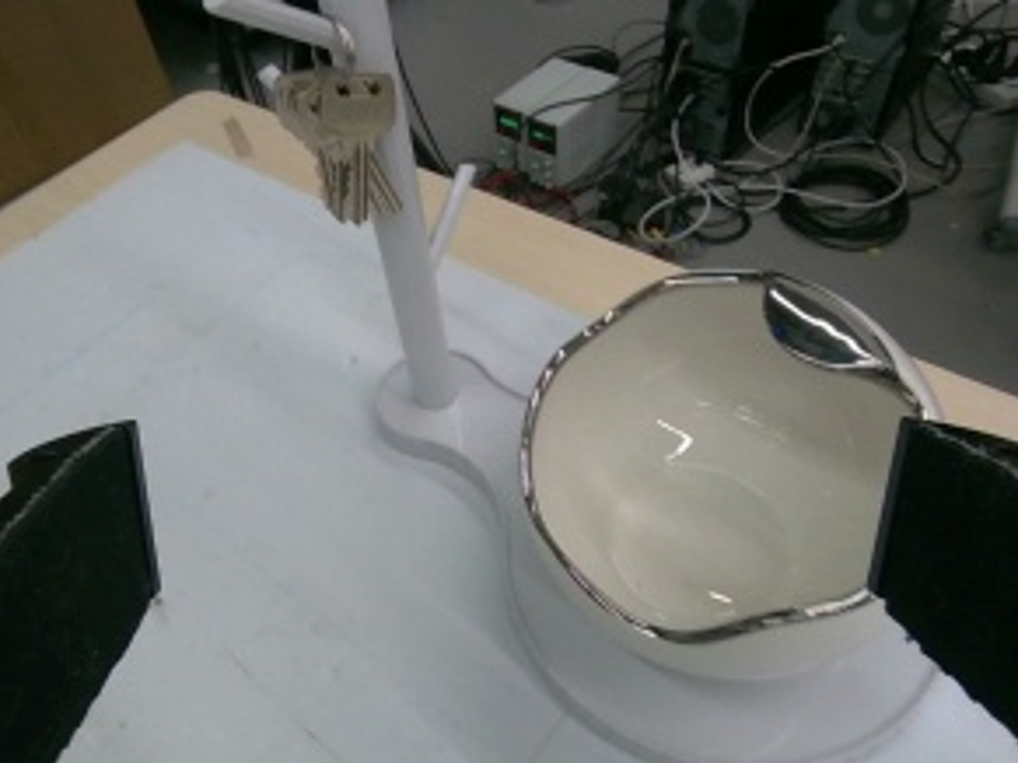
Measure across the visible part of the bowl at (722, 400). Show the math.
Physical size ≈ 12.9 cm
Opposite edges: (671, 665), (764, 274)
Size in the image = √((764 − 671)² + (665 − 274)²) = 402 px
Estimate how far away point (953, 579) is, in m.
0.081
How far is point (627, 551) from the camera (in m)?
0.303
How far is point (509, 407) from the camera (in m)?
0.358
